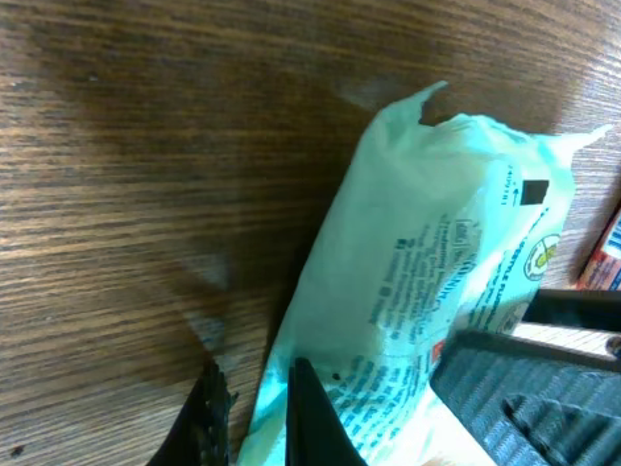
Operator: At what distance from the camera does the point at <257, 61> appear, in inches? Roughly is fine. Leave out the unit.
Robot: 3
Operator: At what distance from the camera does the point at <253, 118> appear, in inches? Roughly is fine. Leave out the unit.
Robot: 3
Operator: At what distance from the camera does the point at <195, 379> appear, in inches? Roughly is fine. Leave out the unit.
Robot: 4
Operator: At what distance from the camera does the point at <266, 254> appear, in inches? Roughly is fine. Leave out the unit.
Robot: 3
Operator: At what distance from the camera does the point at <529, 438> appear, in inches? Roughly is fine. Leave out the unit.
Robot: 4
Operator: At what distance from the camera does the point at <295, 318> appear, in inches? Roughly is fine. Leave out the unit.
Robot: 4
